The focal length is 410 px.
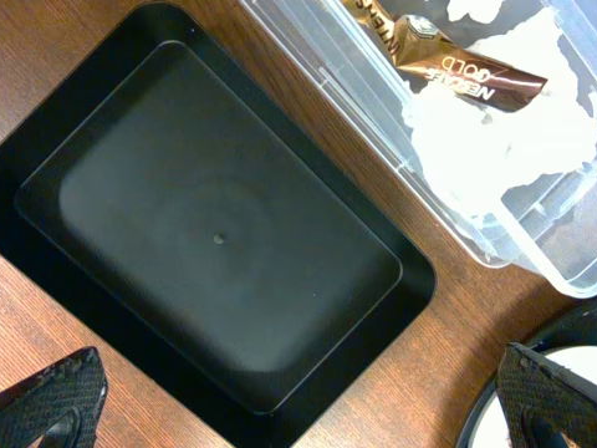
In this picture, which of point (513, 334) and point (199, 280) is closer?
point (199, 280)

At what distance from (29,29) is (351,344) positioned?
320 millimetres

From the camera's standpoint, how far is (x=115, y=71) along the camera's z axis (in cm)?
27.0

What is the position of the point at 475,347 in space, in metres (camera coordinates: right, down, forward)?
(0.149, 0.104, 0.336)

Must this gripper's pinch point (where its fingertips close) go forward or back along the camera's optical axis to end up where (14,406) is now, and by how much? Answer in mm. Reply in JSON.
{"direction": "back", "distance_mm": 28}

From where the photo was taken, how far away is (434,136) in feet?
0.716

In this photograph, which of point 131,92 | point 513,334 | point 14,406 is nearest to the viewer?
point 14,406

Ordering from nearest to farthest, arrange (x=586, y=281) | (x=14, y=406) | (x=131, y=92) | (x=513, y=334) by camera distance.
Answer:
(x=14, y=406) → (x=586, y=281) → (x=131, y=92) → (x=513, y=334)

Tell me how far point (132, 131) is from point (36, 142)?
5.9cm

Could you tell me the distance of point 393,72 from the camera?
0.204m

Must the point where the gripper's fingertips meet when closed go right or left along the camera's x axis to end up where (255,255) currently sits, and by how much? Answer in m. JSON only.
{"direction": "left", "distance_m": 0.033}

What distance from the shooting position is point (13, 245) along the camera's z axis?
265 millimetres

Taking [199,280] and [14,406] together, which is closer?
[14,406]

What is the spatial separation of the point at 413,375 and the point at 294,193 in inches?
7.08

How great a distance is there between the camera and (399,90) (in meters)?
0.205

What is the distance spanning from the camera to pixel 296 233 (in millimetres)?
307

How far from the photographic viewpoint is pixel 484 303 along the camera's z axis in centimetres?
33.3

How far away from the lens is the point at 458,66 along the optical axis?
271mm

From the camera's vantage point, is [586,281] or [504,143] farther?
[504,143]

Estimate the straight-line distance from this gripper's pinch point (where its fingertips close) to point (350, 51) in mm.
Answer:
184

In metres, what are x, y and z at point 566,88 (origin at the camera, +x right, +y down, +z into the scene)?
(0.205, -0.103, 0.303)

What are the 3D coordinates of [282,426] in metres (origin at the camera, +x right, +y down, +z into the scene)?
(-0.012, 0.153, 0.304)

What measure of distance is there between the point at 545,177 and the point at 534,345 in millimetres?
138

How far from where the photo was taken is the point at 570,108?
30.2cm

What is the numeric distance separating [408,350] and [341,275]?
0.283ft

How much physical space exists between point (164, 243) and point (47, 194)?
0.284ft

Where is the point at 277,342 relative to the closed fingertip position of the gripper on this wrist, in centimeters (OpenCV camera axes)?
(-1.6, 5.8, 21.9)
